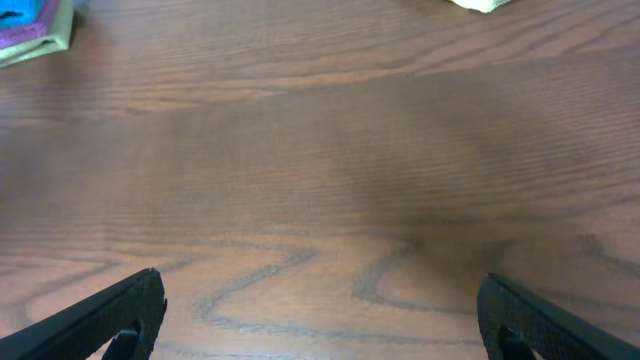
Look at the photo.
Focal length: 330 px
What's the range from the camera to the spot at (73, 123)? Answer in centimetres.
40.3 centimetres
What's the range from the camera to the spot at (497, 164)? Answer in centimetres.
28.2 centimetres
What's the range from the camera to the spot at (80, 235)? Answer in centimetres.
32.8 centimetres
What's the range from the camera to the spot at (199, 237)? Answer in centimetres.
30.3 centimetres
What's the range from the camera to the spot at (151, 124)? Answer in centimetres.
37.7 centimetres
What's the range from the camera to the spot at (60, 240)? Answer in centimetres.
33.0 centimetres
